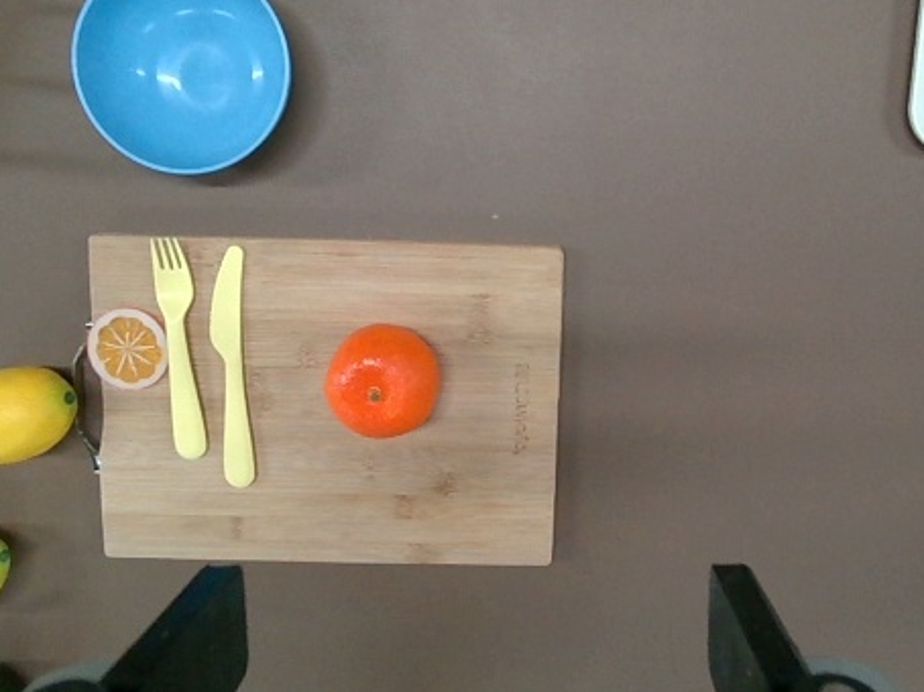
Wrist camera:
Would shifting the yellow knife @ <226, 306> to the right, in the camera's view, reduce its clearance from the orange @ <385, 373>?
yes
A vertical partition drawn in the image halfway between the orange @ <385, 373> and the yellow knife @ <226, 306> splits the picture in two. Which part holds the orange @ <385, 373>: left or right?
right
